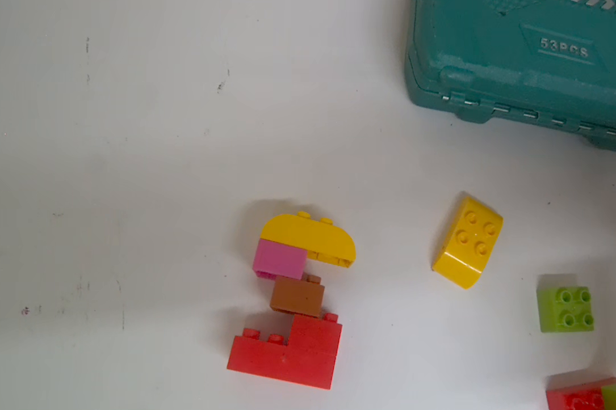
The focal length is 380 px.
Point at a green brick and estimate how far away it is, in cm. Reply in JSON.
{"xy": [562, 303], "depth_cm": 28.0}
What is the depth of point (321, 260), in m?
0.267
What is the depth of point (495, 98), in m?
0.285
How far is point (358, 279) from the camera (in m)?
0.279
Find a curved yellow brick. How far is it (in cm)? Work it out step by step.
Pixel: (327, 243)
Edges: (269, 221), (355, 250)
Apparent size = √((355 - 269)² + (250 - 221)²) = 91 px
Real size ≈ 5.8 cm
Depth = focal length × real size / apparent size = 380 × 5.8 / 91 = 24.2 cm
